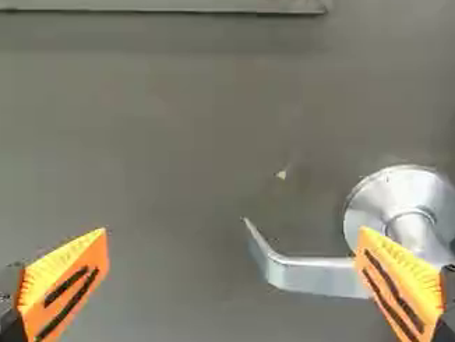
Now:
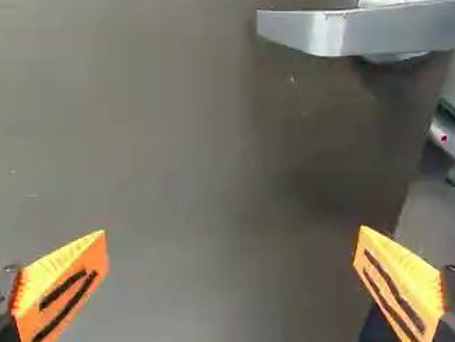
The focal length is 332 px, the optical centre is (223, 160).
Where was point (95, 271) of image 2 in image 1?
moved
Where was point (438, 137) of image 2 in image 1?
hidden
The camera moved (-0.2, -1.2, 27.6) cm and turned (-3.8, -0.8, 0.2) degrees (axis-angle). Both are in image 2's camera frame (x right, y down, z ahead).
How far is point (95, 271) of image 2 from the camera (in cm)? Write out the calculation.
Same point in image 1: it moved, so can't triangulate
Estimated depth ≈ 17.0 cm
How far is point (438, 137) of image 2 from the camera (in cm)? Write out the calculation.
Same point in image 1: hidden, so can't triangulate
Estimated depth ≈ 80.4 cm
